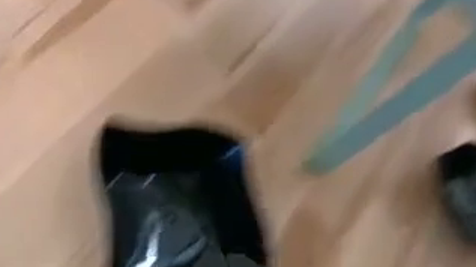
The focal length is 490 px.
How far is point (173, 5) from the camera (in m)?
0.340
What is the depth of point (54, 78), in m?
0.283
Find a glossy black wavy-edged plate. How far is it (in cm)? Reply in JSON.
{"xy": [173, 170], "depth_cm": 28.2}
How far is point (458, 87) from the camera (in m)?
0.440
